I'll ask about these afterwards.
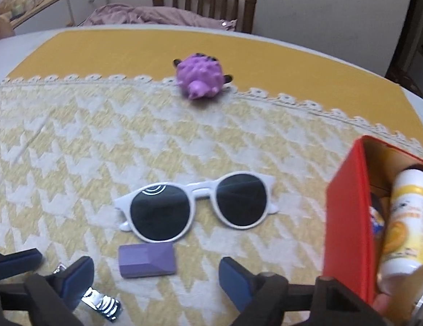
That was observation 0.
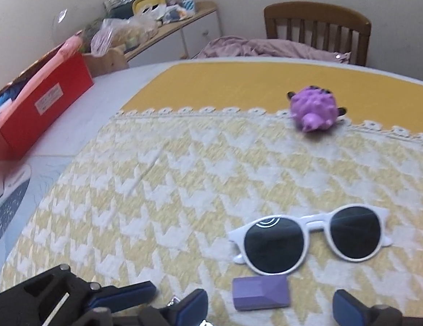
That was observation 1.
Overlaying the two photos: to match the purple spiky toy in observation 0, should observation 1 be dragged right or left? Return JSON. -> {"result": "left"}
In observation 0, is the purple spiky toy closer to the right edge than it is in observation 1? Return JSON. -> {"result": "no"}
